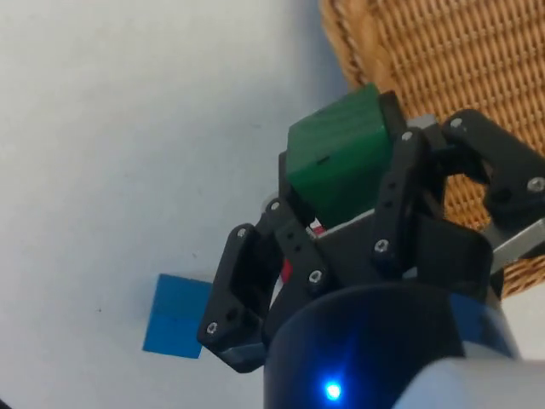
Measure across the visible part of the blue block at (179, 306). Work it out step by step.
Actual span ≈ 6.7 cm
Edges: (170, 355), (185, 279)
Apparent span = √((185 − 170)² + (355 − 279)²) = 77 px
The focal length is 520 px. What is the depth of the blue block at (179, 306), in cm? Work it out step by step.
Distance = focal length × actual span / apparent span = 520 × 6.7 / 77 = 45.2 cm
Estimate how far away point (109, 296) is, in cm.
48.1
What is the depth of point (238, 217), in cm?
43.4
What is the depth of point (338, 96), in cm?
37.3
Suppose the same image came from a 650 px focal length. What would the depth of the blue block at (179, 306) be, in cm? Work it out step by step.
Distance = focal length × actual span / apparent span = 650 × 6.7 / 77 = 56.6 cm
